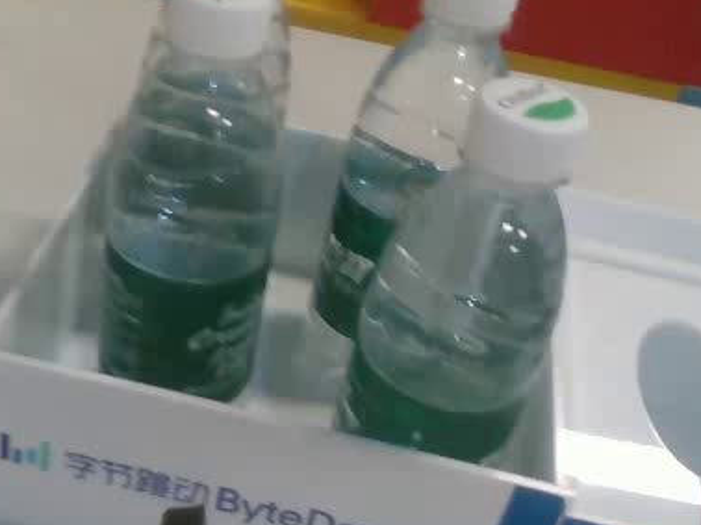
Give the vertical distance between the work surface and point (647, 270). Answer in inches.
about 3.0 inches
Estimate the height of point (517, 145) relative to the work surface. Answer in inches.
about 7.1 inches
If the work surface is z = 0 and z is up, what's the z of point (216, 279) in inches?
about 3.9 inches
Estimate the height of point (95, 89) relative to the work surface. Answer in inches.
about 0.0 inches
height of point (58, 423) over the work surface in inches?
about 2.1 inches
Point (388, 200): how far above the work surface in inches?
about 4.1 inches
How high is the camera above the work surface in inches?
about 12.7 inches
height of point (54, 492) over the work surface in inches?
about 0.8 inches
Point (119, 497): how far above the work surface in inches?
about 1.0 inches
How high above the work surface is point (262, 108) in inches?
about 6.0 inches
